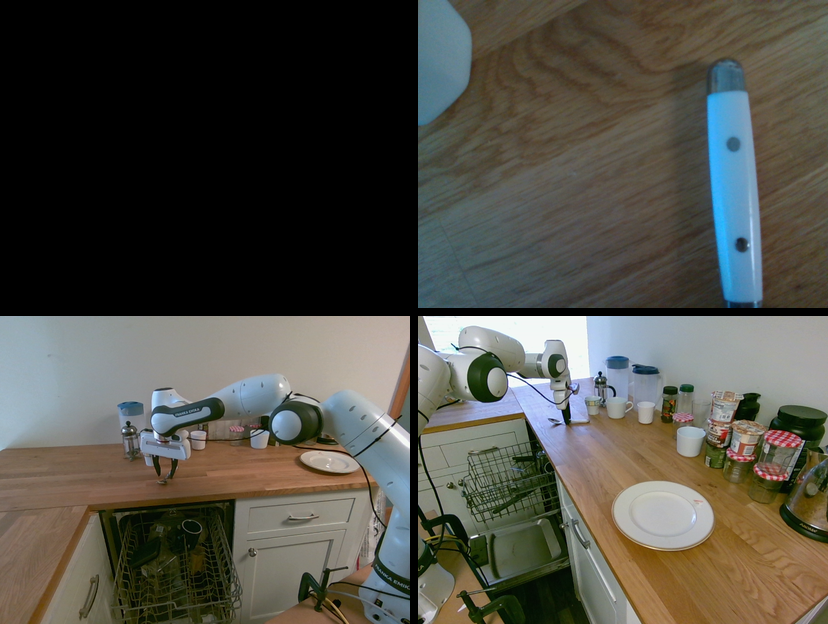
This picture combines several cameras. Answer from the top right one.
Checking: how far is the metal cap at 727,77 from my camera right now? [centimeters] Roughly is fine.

14 cm.

